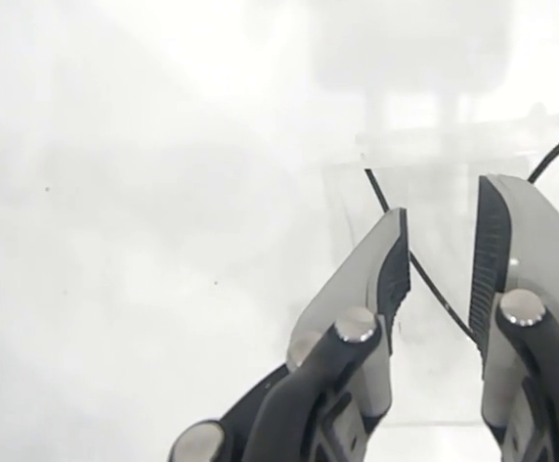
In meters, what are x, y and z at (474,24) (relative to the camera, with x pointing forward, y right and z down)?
(0.126, 0.062, -0.067)

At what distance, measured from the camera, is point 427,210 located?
15.6cm

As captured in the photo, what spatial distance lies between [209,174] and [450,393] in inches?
5.38

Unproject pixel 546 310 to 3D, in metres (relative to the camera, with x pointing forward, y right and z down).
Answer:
(0.075, 0.052, 0.016)

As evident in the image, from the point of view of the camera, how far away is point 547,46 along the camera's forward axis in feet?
0.388

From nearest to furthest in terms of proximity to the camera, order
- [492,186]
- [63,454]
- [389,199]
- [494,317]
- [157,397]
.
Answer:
1. [494,317]
2. [492,186]
3. [389,199]
4. [157,397]
5. [63,454]

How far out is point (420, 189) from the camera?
0.506 ft

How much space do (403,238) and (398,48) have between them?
72 mm

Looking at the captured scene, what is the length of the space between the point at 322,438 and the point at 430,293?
10.7 centimetres

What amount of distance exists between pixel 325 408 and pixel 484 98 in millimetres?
111

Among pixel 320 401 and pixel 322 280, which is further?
pixel 322 280

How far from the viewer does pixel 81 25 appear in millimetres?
187

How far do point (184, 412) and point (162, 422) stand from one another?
0.049ft

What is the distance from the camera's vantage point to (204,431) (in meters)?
0.083

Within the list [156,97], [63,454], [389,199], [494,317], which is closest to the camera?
[494,317]

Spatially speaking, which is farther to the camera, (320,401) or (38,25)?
(38,25)

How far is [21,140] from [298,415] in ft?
0.611

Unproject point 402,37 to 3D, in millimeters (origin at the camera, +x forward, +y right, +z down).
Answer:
(138, 40, -65)

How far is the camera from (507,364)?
0.239 ft

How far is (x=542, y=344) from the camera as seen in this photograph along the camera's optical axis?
0.228ft

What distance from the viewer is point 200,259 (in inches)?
8.17

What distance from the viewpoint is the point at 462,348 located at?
171 mm
